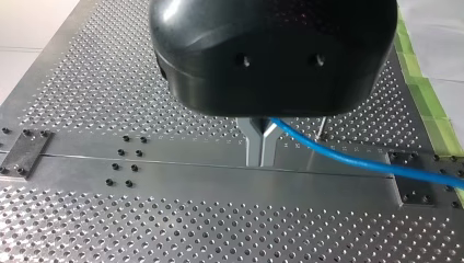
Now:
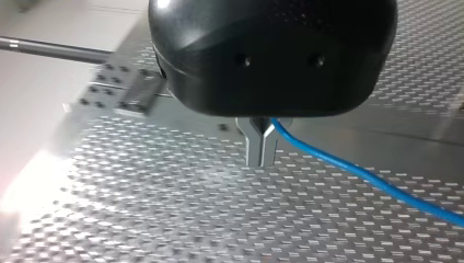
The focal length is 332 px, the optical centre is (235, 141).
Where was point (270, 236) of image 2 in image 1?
out of view
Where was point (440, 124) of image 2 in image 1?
[306, 159]
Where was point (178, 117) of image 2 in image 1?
[64, 178]
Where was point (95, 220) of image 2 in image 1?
out of view
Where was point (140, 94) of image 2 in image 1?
[22, 157]
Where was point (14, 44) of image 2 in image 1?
out of view
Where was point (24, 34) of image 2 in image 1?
out of view
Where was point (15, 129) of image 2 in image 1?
out of view
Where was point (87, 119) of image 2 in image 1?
out of view
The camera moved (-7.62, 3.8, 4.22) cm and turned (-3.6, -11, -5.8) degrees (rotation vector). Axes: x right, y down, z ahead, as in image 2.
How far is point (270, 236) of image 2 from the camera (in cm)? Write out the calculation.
Same point in image 1: out of view, so can't triangulate
Estimated depth ~ 39.6 cm
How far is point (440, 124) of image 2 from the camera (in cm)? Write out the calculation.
Same point in image 1: (306, 159)
Lens distortion: small
Without the rotation = (306, 159) rotated by (3.6, 11, 5.8) degrees = (375, 149)
Disparity in x = 375 - 440 = -65 px
Pixels from centre = 375 - 235 = 140 px
Depth = (focal length * move right - pixels from centre * move ahead) / disparity = (332 * (-7.62) - 140 * 4.22) / (-65) = (-2529.84 - 590.8) / (-65) = -3120.64 / (-65) = 48.0 cm
